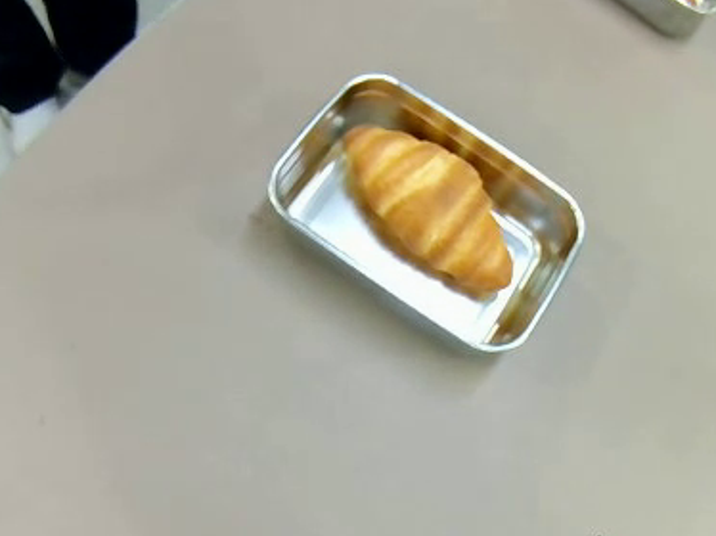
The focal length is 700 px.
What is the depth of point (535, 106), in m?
0.52
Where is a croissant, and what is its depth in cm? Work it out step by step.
Position in the image: (427, 207)
Edge pixels: (343, 157), (507, 252)
Apparent size = √((507 − 343)² + (252 − 157)²) = 190 px
True size ≈ 12.7 cm
Distance = focal length × true size / apparent size = 700 × 12.7 / 190 = 46.8 cm
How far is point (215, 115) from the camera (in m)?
0.47
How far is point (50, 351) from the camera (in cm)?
41.6
